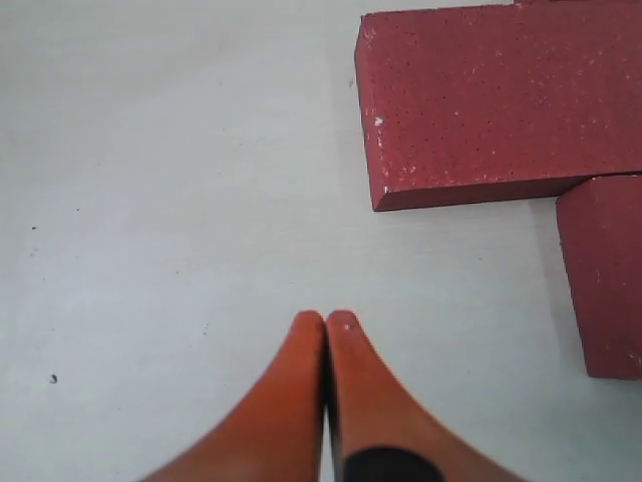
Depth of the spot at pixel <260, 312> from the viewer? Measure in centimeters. 31.9
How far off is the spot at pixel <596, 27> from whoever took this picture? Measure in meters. 0.322
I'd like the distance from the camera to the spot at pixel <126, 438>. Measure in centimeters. 29.7
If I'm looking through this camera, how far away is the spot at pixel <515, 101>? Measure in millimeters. 307
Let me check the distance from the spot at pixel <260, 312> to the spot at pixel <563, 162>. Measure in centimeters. 20.8
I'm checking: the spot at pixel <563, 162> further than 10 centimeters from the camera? yes
